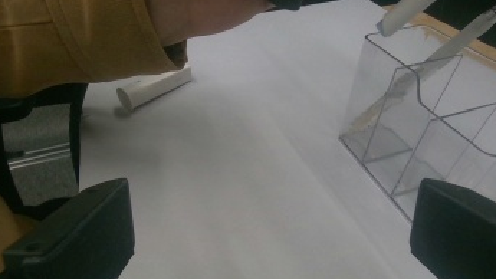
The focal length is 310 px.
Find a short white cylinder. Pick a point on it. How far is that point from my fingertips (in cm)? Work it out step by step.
Where the fingertips would meet: pixel (263, 195), depth ≈ 11.2 cm
Short white cylinder: pixel (153, 87), depth ≈ 34.7 cm
Forward = object depth − fingertip depth = 34.7 − 11.2 = 23.5 cm
Right of the fingertips ≈ -10.4 cm
Down from the fingertips ≈ -10.3 cm
Total distance = √(forward² + right² + down²) = √(23.5² + (-10.4)² + (-10.3)²) = 27.7 cm
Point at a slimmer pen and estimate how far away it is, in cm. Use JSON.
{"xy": [475, 26], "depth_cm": 21.2}
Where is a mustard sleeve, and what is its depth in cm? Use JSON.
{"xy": [42, 42], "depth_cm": 23.5}
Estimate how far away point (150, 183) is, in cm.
27.2
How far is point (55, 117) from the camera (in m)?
1.41
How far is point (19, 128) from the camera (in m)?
1.35
